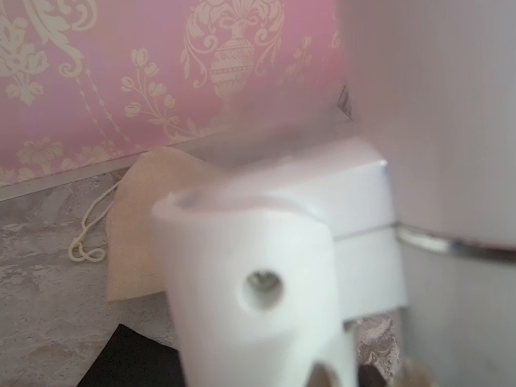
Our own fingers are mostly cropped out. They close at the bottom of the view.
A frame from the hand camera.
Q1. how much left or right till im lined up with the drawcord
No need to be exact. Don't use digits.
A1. Left twenty-three centimetres.

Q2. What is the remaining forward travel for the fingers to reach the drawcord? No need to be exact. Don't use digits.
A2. Twenty-six centimetres.

